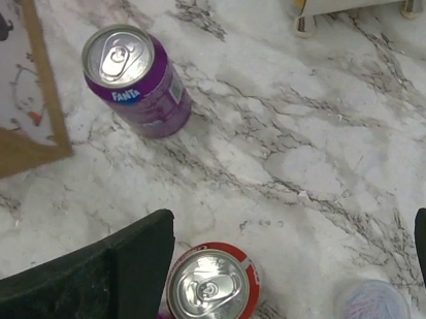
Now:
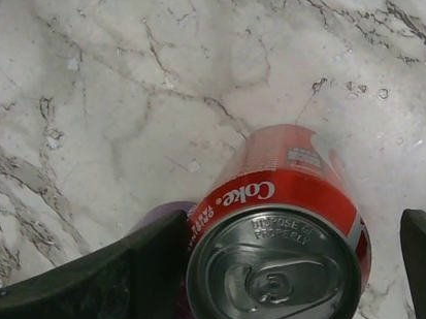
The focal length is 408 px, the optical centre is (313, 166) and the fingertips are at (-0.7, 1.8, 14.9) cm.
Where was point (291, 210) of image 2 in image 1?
[214, 252]
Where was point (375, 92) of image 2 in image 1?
[276, 223]
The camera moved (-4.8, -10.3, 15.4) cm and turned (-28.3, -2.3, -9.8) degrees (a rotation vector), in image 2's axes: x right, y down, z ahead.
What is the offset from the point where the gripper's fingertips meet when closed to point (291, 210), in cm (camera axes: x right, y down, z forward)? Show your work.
Match in image 1: (214, 252)
Lens distortion: small
With the camera's turn undone = (214, 252) rotated by (28.3, 2.3, 9.8) degrees = (233, 30)
Parallax in y = 30 − 210 = -180 px
Pixels from centre = 30 − 166 = -136 px
Depth = (focal length × move down − pixels from centre × move ahead) / parallax = (408 × (-10.3) − (-136) × 15.4) / (-180) = (-4202.4 − (-2094.4)) / (-180) = -2108 / (-180) = 11.7 cm
Right of the camera = (x − centre x) × depth / focal length = (291 − 313) × 11.7 / 408 = -0.6 cm
Down from the camera = (y − centre y) × depth / focal length = (210 − 166) × 11.7 / 408 = 1.3 cm
From the fingertips = (right, down, depth) − fingertips = (-0.6, 1.3, 11.7) − (-0.7, 1.8, 14.9) = (0.1, -0.5, -3.2) cm
Would the fingertips close on that exact spot? no
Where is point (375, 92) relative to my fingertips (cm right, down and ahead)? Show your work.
Match in image 1: (276, 223)
Lens distortion: small
With the camera's turn undone = (276, 223) rotated by (28.3, 2.3, 9.8) degrees = (300, 10)
Parallax in y = 10 − 92 = -82 px
Pixels from centre = 10 − 166 = -156 px
Depth = (focal length × move down − pixels from centre × move ahead) / parallax = (408 × (-10.3) − (-156) × 15.4) / (-82) = (-4202.4 − (-2402.4)) / (-82) = -1800 / (-82) = 22.0 cm
Right of the camera = (x − centre x) × depth / focal length = (375 − 313) × 22.0 / 408 = 3.3 cm
Down from the camera = (y − centre y) × depth / focal length = (92 − 166) × 22.0 / 408 = -4.0 cm
From the fingertips = (right, down, depth) − fingertips = (3.3, -4.0, 22.0) − (-0.7, 1.8, 14.9) = (4.0, -5.8, 7.1) cm
Would the fingertips close on that exact spot? no
